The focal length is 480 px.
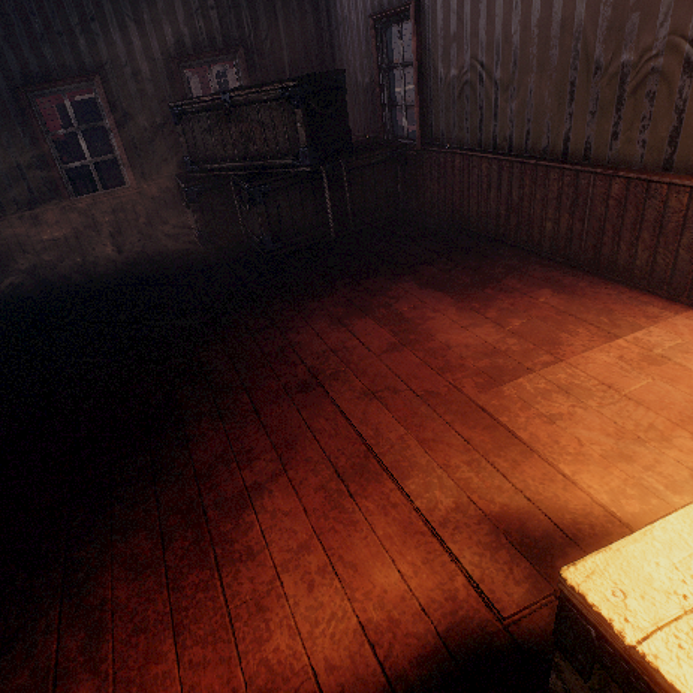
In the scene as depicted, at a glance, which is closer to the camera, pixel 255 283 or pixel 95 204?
pixel 255 283

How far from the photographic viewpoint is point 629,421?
275 cm

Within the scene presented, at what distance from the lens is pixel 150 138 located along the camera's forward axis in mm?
6805

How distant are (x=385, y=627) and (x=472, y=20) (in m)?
5.17

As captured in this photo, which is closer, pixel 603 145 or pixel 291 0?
pixel 603 145

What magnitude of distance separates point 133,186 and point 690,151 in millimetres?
6509

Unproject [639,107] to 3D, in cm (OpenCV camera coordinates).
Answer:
(203, -167, 360)

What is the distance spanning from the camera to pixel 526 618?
6.19 ft

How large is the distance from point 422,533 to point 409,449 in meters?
0.55

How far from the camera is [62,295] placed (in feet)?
18.9

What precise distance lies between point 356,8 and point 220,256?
3.72 metres

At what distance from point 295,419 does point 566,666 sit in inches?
82.6

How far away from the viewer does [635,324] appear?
358 centimetres

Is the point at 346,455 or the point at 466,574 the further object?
the point at 346,455

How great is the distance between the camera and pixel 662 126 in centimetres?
351

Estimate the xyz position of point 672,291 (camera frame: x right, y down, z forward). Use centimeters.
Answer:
(238, -40, 376)

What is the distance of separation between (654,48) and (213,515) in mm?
4049

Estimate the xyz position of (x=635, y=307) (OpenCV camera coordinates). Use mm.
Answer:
(2122, -281, 3769)

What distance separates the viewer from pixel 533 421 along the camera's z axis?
2.84 metres

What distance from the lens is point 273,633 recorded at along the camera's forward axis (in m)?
1.91

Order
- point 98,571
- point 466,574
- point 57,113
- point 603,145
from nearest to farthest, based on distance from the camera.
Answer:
point 466,574 → point 98,571 → point 603,145 → point 57,113

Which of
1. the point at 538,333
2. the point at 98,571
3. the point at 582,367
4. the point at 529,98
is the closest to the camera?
the point at 98,571

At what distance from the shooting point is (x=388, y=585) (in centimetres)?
205
